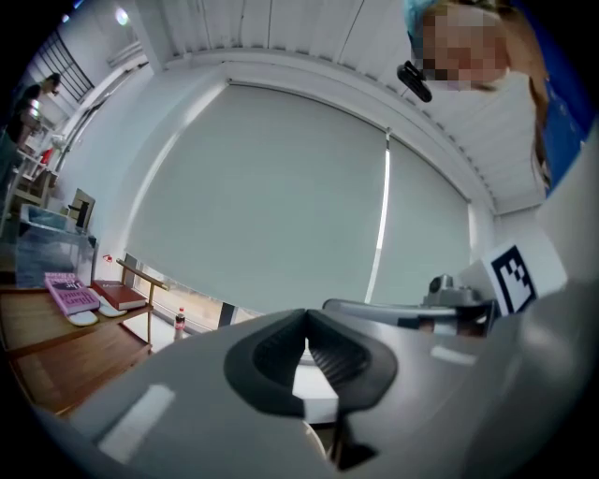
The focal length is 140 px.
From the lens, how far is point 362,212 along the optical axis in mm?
927

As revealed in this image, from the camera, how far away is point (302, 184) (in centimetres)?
87.2

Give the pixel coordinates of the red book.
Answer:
[122,296]

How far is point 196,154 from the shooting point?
0.761 meters

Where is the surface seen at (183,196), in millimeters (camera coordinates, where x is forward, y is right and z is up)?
(717, -771, 268)

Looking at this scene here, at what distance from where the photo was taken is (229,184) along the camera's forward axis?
785 mm

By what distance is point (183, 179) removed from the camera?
2.389 ft

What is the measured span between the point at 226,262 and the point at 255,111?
1.192 metres

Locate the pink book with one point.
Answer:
[70,291]

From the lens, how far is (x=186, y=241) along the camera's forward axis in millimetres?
691

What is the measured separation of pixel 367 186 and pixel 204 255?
46.43 inches

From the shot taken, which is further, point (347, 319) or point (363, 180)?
point (363, 180)

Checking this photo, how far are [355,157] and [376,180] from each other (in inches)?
9.68

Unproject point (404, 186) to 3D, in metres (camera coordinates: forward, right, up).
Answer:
(1.052, 0.883, 0.463)

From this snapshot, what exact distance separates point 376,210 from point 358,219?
182mm

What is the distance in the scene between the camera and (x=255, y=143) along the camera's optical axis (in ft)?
2.793

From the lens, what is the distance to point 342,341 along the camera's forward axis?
0.231ft

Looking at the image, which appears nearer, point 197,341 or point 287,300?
point 197,341
